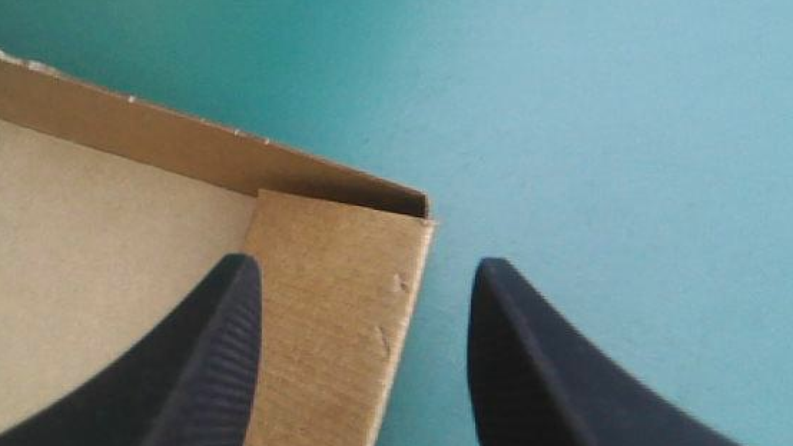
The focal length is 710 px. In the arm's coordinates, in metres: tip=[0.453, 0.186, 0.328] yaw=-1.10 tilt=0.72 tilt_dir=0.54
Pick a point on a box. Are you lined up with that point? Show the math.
Box: at (43, 268)
Going straight down, the gripper lands at: (381, 344)
Offset right in the image ≈ -0.173 m
Offset up in the image ≈ 0.040 m
Image right, in the arm's axes = (cos(yaw), sin(yaw)) = (cos(-1.10), sin(-1.10)) = (0.454, -0.891)
Image up, in the arm's axes = (-sin(yaw), cos(yaw)) = (0.891, 0.454)
Move = offset right × image right + offset up × image up = -0.173 × (0.454, -0.891) + 0.040 × (0.891, 0.454) = (-0.043, 0.172) m
New position = tip + move = (0.453, 0.186) + (-0.043, 0.172) = (0.410, 0.358) m
Length of the move = √((-0.043)² + 0.172²) = 0.177 m
Lined up (within 0.02 m)? 0.177 ≥ 0.02, so no
